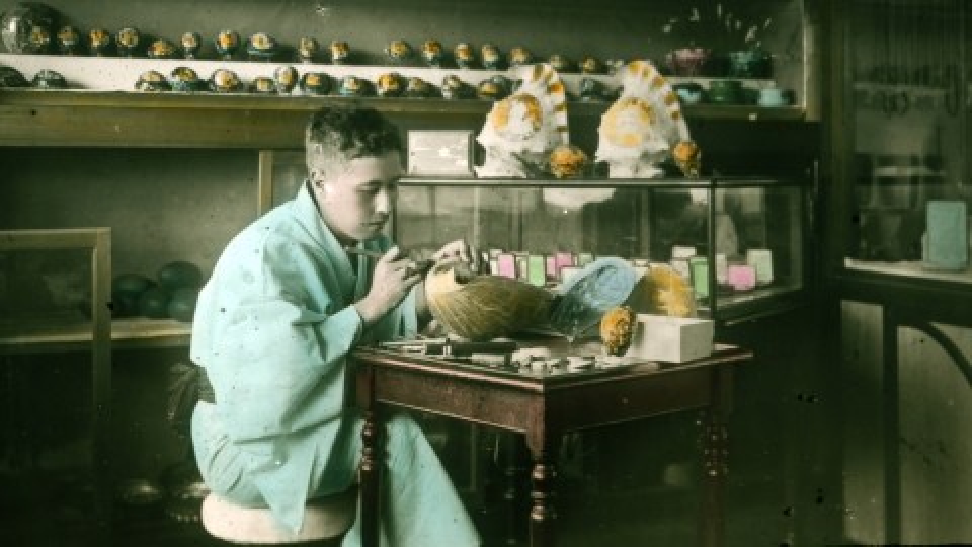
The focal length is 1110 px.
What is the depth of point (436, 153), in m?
3.615
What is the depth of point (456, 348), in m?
2.373
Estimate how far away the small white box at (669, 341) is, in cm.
232.8
